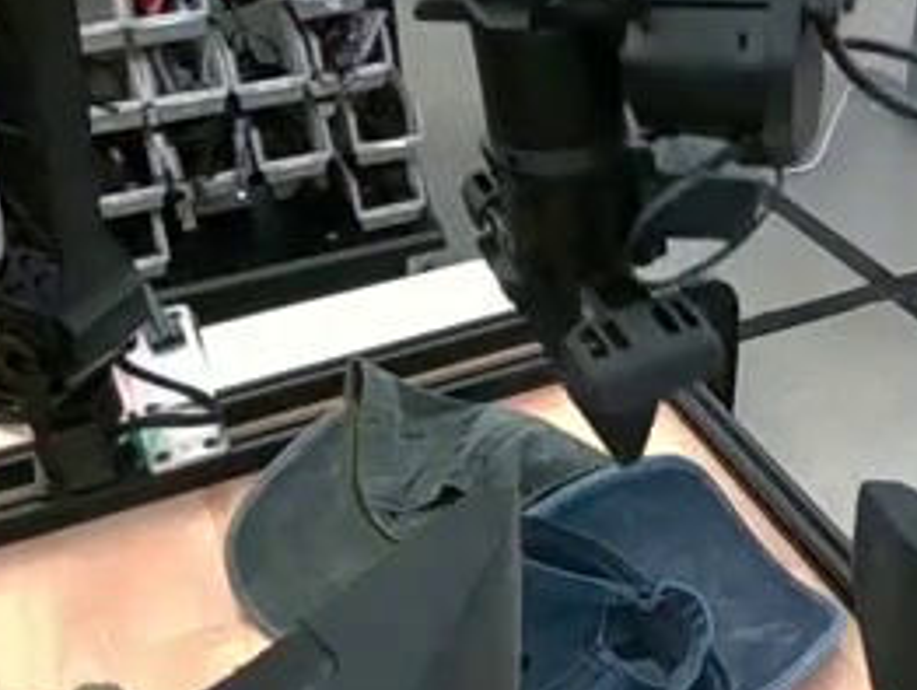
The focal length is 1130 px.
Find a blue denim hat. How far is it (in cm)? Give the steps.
Pixel: (649, 509)
Opposite edges: (599, 471), (795, 685)
Size in the image = sqrt((795 - 599)^2 + (685 - 471)^2) = 290 px
Real size: about 15.2 cm
Depth = focal length * real size / size in the image = 1130 * 15.2 / 290 = 59.2 cm
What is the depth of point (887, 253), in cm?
268.7
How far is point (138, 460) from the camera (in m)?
0.717
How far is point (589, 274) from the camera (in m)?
0.470
